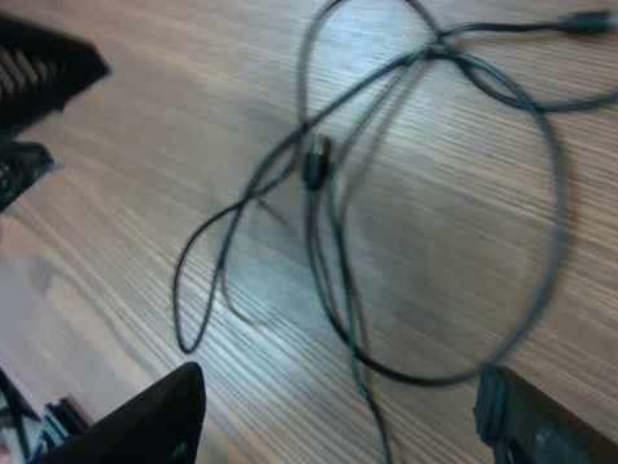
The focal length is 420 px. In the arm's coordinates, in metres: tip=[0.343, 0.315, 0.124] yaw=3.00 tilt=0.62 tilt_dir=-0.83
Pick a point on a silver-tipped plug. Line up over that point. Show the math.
Silver-tipped plug: pixel (590, 21)
Spot straight below the gripper: (475, 287)
Error right in the image: about 0.048 m
Error up in the image: about 0.122 m
Image right, in the arm's axes = (cos(yaw), sin(yaw)) = (cos(3.00), sin(3.00)) = (-0.990, 0.141)
Image up, in the arm's axes = (-sin(yaw), cos(yaw)) = (-0.141, -0.990)
Move = error right * image right + error up * image up = 0.048 * (-0.990, 0.141) + 0.122 * (-0.141, -0.990) = (-0.065, -0.114) m
New position = tip + move = (0.343, 0.315) + (-0.065, -0.114) = (0.278, 0.201) m
Distance to move = sqrt((-0.065)^2 + (-0.114)^2) = 0.131 m
Already lined up (within 0.02 m)? 0.131 >= 0.02, so no
